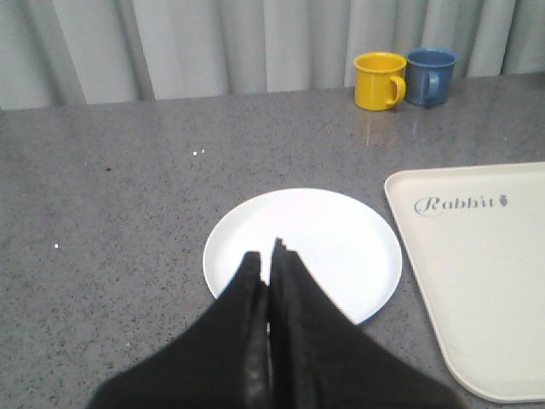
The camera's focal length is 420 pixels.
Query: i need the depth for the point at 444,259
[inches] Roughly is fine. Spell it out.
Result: Fifteen inches
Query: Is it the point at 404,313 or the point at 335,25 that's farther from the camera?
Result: The point at 335,25
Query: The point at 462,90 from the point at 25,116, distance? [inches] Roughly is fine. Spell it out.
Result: Twenty-nine inches
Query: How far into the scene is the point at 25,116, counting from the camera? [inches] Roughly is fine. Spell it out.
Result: Twenty-eight inches
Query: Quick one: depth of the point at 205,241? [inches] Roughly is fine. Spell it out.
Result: Seventeen inches
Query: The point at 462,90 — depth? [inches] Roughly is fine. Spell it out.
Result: Twenty-six inches
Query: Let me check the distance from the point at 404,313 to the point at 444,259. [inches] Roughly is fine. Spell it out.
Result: Three inches
